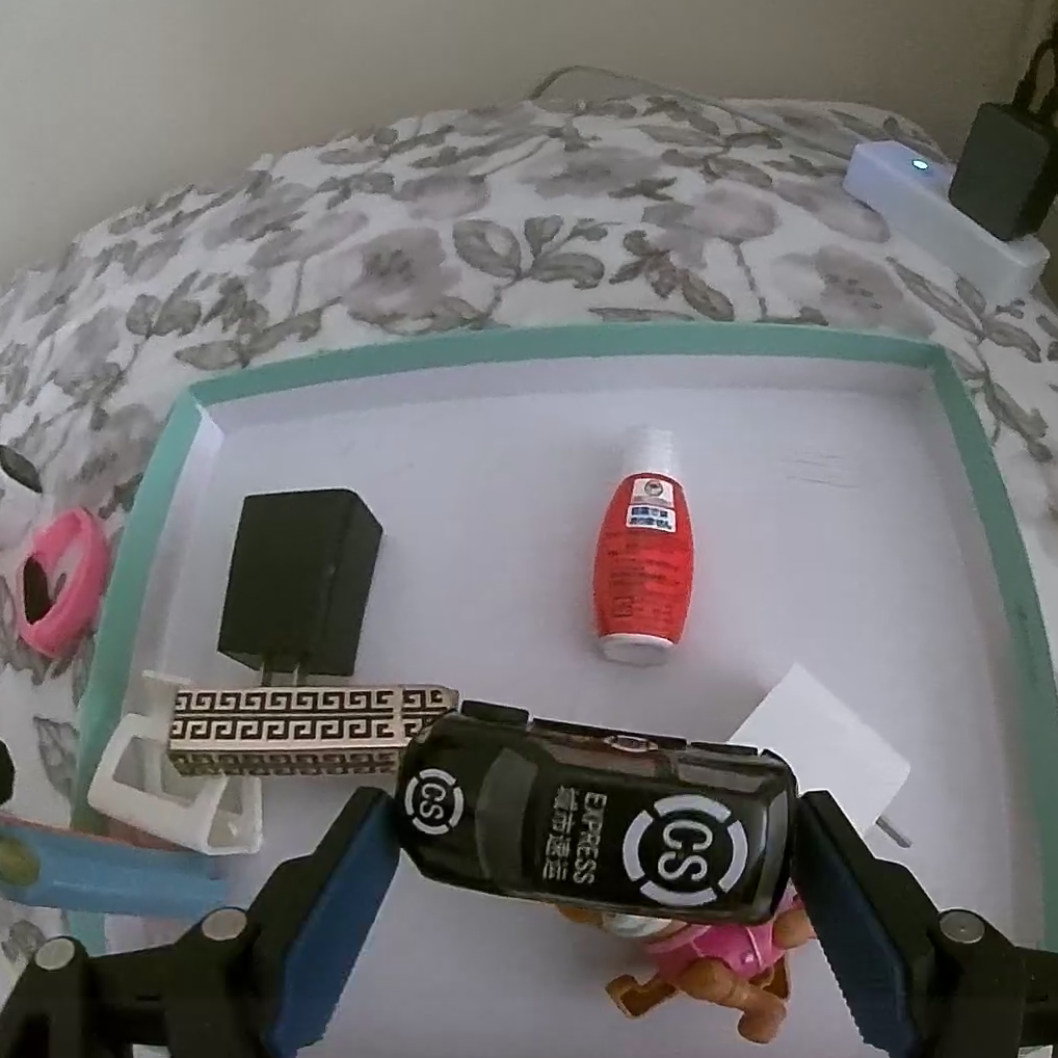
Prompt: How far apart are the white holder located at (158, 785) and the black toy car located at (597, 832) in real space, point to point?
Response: Around 13.5 centimeters

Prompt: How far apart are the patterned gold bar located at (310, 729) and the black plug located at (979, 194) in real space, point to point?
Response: Around 35.0 centimeters

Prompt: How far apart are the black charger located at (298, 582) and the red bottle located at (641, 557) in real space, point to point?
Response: Around 9.6 centimeters

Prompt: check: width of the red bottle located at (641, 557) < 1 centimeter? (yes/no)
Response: No

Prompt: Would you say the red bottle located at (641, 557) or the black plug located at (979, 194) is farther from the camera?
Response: The black plug

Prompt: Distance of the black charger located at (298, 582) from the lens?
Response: Around 16.8 centimeters

